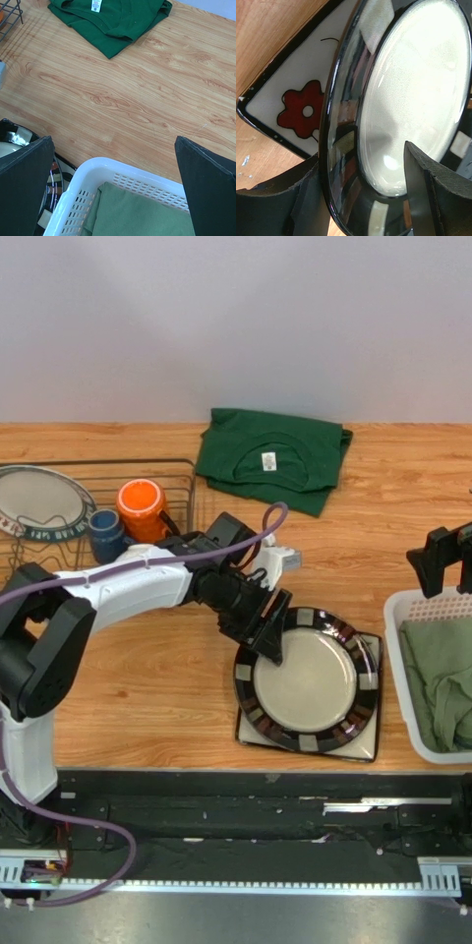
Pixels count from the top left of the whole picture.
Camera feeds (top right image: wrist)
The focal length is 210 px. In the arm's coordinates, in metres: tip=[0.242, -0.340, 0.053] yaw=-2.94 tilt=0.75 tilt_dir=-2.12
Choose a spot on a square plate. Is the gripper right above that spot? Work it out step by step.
Square plate: pixel (292, 98)
Spot straight below the gripper: (371, 147)
Gap right in the picture ≈ -0.044 m
Gap up in the picture ≈ 0.035 m
Picture right, in the arm's axes = (cos(yaw), sin(yaw)) = (cos(-2.94), sin(-2.94)) = (-0.980, -0.200)
Picture up, in the arm's axes = (-sin(yaw), cos(yaw)) = (0.200, -0.980)
Move = gap right × picture right + gap up × picture up = -0.044 × (-0.980, -0.200) + 0.035 × (0.200, -0.980) = (0.050, -0.026) m
New position = tip + move = (0.242, -0.340) + (0.050, -0.026) = (0.292, -0.366) m
Length of the move = √(0.050² + (-0.026)²) = 0.056 m
Lined up (within 0.02 m)? 0.056 ≥ 0.02, so no
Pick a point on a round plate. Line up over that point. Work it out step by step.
Round plate: pixel (416, 83)
Spot straight below the gripper: (371, 147)
Gap right in the picture ≈ 0.043 m
Gap up in the picture ≈ 0.039 m
Picture right, in the arm's axes = (cos(yaw), sin(yaw)) = (cos(-2.94), sin(-2.94)) = (-0.980, -0.200)
Picture up, in the arm's axes = (-sin(yaw), cos(yaw)) = (0.200, -0.980)
Move = gap right × picture right + gap up × picture up = 0.043 × (-0.980, -0.200) + 0.039 × (0.200, -0.980) = (-0.034, -0.047) m
New position = tip + move = (0.242, -0.340) + (-0.034, -0.047) = (0.208, -0.387) m
Length of the move = √((-0.034)² + (-0.047)²) = 0.058 m
Lined up before the move (within 0.02 m)? 0.058 ≥ 0.02, so no
